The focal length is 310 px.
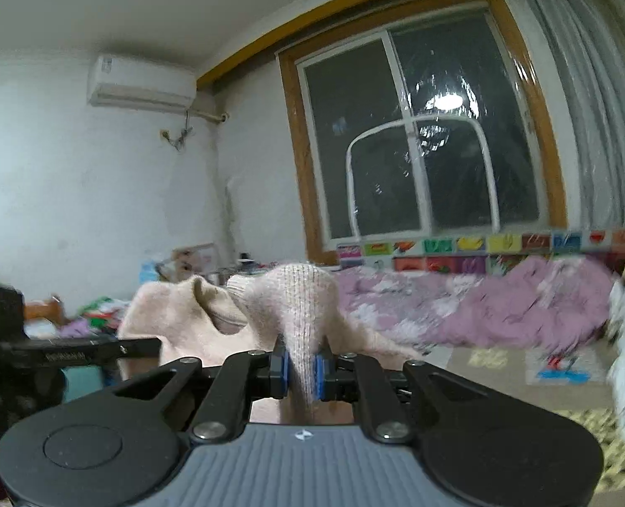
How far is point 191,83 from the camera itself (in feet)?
6.231

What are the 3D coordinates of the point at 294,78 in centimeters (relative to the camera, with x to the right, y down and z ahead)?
(-11.3, -117.3, 184.7)

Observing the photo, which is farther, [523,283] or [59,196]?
[59,196]

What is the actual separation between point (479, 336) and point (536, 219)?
660mm

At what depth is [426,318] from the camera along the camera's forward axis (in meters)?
1.217

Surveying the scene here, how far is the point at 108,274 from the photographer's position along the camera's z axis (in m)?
1.540

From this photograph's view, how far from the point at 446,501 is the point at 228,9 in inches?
85.27

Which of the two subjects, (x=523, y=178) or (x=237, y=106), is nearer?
(x=523, y=178)

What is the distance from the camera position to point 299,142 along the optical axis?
1884 millimetres

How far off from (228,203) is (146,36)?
1.428 meters

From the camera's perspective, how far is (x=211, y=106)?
2208 millimetres

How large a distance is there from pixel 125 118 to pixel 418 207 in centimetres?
190.4

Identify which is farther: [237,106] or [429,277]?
[237,106]

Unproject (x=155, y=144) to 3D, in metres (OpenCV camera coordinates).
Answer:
(-1.062, -0.758, 1.849)

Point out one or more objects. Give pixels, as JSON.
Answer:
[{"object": "cluttered desk", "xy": [188, 269]}, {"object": "sweater", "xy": [296, 302]}]

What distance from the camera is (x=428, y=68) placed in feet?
4.528

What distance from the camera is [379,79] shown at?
154.8cm

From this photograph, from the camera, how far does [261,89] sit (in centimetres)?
199.0
